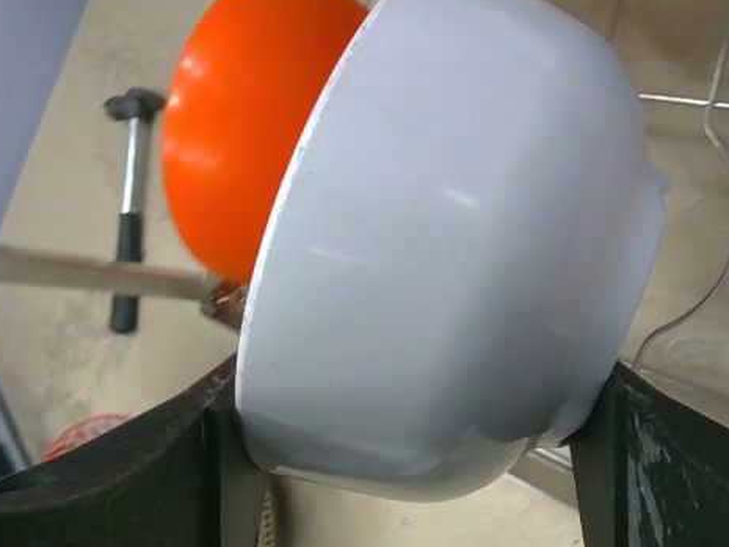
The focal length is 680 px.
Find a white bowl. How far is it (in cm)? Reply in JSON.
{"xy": [469, 215], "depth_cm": 9.1}
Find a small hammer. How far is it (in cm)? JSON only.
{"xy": [132, 108], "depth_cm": 45.5}
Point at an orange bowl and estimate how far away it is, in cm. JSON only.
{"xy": [272, 35], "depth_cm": 19.7}
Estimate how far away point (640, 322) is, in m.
0.253
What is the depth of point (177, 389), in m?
0.419
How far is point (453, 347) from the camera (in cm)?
9.4
